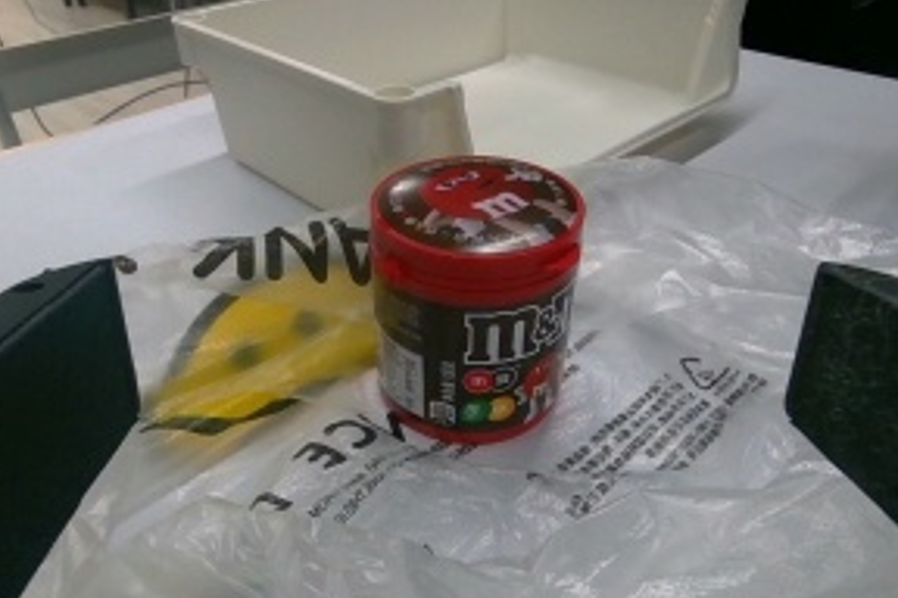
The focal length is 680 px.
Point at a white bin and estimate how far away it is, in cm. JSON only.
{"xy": [487, 54], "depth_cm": 52.9}
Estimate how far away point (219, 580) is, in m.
0.142
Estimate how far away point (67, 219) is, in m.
0.349
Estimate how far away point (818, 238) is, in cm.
26.7
